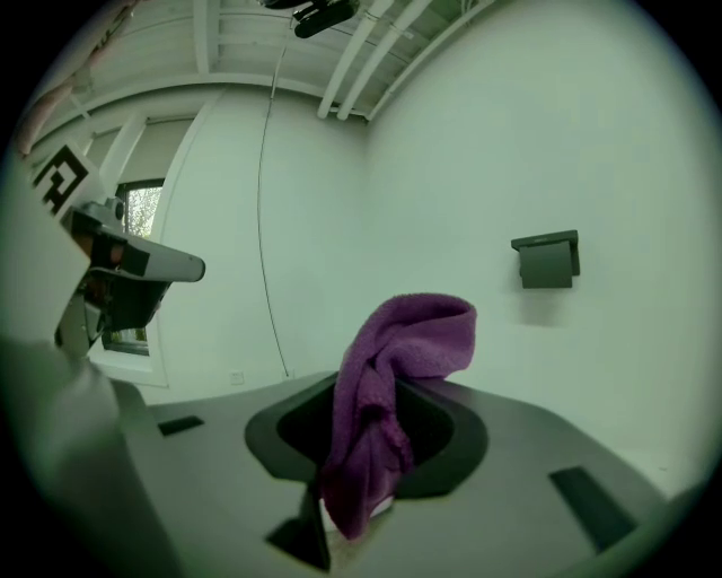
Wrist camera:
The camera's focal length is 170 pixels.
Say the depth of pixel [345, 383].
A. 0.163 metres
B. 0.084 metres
B.

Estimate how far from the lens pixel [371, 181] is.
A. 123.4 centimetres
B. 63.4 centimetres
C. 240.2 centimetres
A.

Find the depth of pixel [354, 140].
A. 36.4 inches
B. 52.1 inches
B.

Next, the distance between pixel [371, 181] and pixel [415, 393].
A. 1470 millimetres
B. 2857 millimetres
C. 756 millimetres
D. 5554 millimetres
A.

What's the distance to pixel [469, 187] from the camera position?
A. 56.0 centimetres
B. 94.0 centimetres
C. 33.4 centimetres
A.

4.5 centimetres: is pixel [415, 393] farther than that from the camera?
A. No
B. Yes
B.

